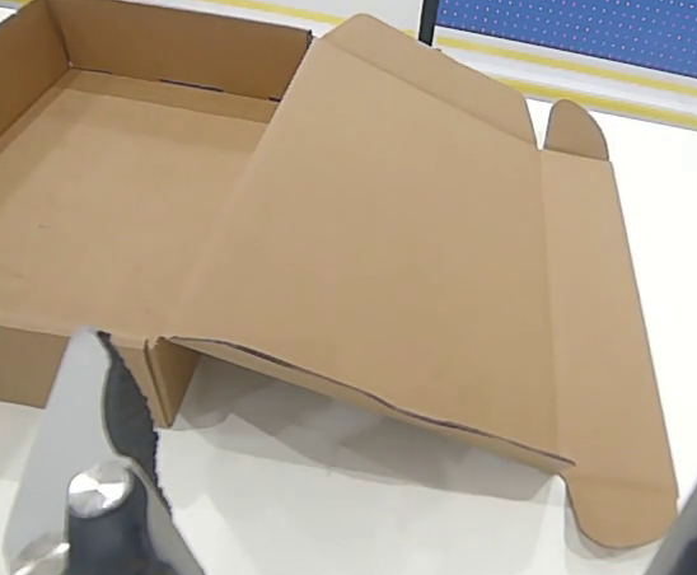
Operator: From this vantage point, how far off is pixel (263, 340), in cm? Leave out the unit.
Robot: 27.5
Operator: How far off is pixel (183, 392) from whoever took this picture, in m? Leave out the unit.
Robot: 0.324
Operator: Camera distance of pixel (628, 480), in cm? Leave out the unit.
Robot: 29.5
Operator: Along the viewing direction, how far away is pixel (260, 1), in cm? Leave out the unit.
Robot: 246.3
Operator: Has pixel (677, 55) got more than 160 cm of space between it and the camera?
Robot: Yep.
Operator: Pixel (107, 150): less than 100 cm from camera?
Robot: Yep.
